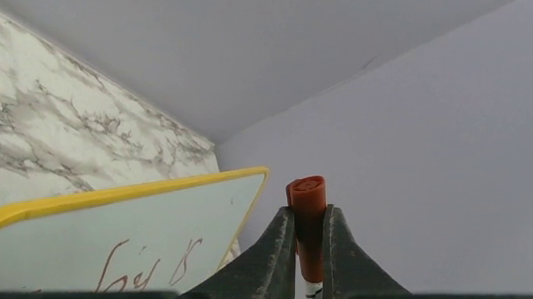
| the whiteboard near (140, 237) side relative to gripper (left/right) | left |
